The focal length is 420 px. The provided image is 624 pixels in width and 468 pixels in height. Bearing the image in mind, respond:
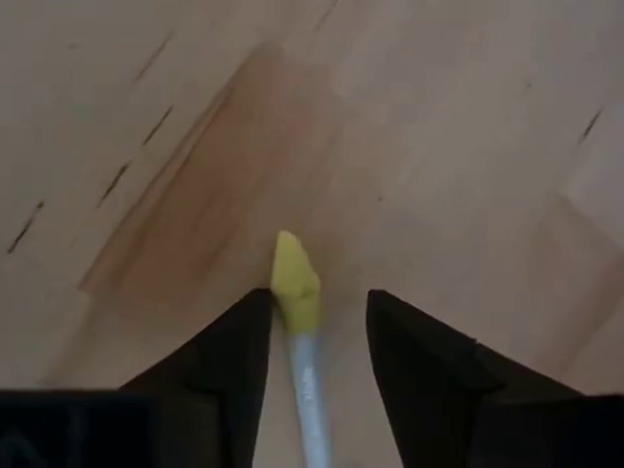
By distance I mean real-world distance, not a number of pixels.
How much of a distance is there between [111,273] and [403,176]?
69mm

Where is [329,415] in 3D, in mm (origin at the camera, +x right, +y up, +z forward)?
(4, -48, 112)

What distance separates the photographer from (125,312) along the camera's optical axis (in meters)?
0.088

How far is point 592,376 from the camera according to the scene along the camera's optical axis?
0.135 m

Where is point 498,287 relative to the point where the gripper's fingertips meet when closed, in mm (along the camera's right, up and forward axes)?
(47, 6, 7)

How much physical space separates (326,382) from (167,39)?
0.087 meters

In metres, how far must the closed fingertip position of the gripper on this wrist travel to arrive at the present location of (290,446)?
0.037

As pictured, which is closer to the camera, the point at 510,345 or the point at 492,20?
the point at 492,20

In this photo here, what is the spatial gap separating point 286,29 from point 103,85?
38mm

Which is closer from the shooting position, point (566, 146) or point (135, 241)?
point (135, 241)

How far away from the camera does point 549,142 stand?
0.110m

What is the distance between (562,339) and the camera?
0.418ft

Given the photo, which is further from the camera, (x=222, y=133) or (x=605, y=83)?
(x=605, y=83)

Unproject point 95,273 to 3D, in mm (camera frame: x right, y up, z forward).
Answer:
(-45, -8, 84)

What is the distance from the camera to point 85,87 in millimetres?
78

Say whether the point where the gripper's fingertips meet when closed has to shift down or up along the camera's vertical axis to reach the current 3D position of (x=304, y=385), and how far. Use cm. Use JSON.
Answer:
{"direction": "down", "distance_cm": 1.8}

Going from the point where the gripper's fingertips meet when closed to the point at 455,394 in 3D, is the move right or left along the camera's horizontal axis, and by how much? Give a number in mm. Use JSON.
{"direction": "right", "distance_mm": 19}

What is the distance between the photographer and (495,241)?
11.2 centimetres

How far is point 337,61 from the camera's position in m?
0.090

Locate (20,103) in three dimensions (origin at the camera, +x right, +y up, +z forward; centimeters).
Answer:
(-5.5, 2.5, 7.5)

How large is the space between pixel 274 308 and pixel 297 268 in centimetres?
1.2

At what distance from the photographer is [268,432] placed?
0.353 ft

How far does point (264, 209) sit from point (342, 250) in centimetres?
2.1

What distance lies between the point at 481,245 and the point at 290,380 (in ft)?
0.197

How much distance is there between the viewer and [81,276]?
84 mm
